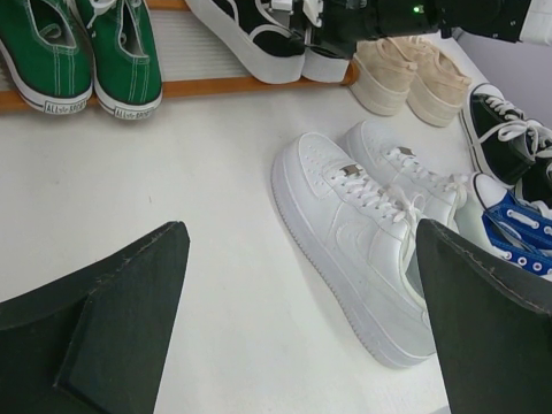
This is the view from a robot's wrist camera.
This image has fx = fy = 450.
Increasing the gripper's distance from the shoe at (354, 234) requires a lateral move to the left.
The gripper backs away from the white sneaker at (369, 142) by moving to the left.
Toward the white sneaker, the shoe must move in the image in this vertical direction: up.
